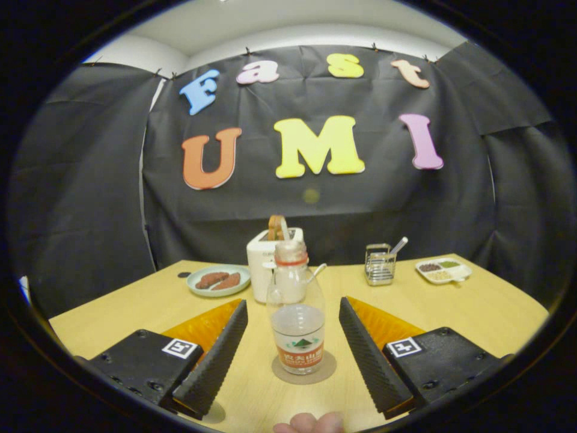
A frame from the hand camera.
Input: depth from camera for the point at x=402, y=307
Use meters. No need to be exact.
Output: 0.31 m
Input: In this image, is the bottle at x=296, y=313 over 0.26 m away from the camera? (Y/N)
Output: N
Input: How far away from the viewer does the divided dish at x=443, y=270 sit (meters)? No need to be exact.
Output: 0.43 m
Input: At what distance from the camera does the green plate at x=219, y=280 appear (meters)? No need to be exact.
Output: 0.55 m
